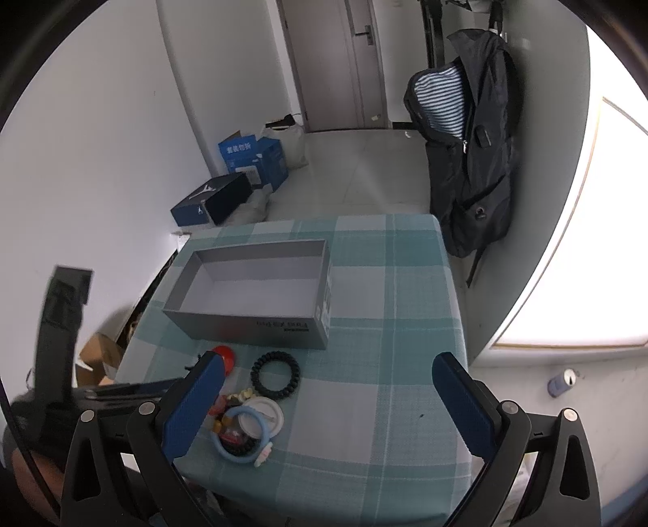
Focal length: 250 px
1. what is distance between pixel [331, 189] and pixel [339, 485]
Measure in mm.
1354 millimeters.
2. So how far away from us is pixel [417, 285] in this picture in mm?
278 millimeters.
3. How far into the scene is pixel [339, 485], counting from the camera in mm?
157 millimeters.
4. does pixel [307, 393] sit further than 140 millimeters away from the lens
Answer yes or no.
Yes.
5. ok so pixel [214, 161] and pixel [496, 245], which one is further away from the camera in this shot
Pixel [214, 161].
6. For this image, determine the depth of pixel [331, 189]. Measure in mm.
1328 millimeters.
